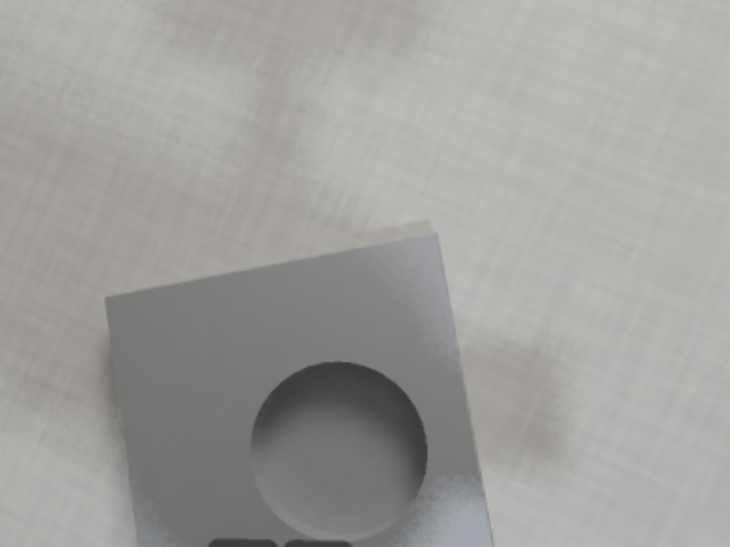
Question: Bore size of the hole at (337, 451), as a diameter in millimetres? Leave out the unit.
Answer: 37

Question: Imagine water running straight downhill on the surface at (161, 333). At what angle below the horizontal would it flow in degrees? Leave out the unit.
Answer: 0

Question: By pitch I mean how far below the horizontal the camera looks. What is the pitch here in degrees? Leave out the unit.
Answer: 80

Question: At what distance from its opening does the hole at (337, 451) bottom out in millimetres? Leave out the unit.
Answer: 9

